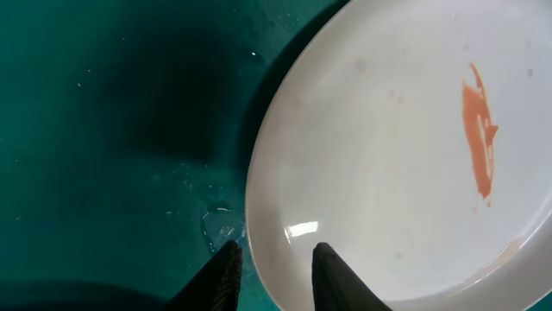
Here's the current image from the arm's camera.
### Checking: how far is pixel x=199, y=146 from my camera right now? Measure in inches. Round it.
5 inches

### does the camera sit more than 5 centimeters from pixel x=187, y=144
yes

